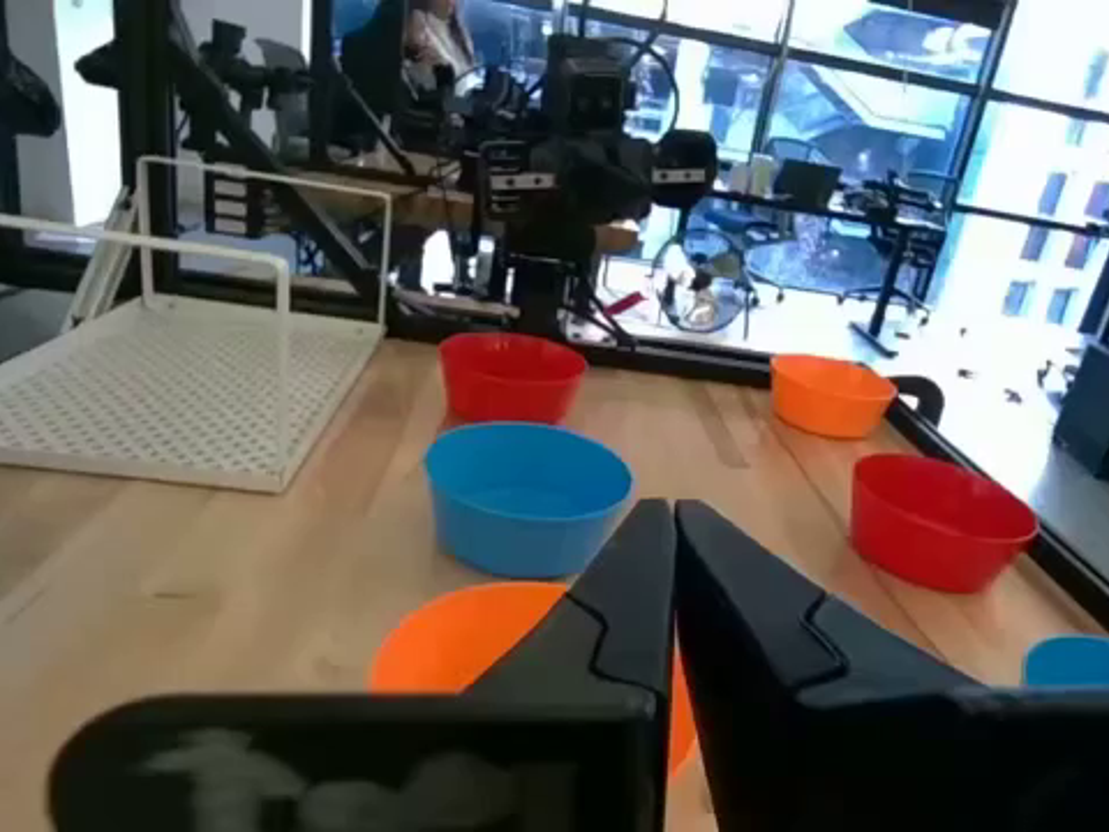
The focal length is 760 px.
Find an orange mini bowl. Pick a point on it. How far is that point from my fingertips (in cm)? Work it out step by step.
Where the fingertips would meet: at (690, 540), depth: about 10.9 cm
Orange mini bowl: at (830, 394), depth: about 67.4 cm
Forward = object depth - fingertip depth = 67.4 - 10.9 = 56.5 cm
Right of the fingertips: about 18.0 cm
Down from the fingertips: about -3.4 cm
Total distance = sqrt(forward^2 + right^2 + down^2) = sqrt(56.5^2 + 18.0^2 + (-3.4)^2) = 59.4 cm
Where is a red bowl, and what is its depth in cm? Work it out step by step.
Location: (507, 389)
Opposite edges: (444, 377), (581, 377)
Size in pixels = 581 - 444 = 137 px
Real size: about 10.9 cm
Distance from the camera = focal length * real size / size in pixels = 760 * 10.9 / 137 = 60.5 cm
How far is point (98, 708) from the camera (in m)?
0.279
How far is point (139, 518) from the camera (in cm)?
39.5
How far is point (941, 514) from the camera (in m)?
0.536
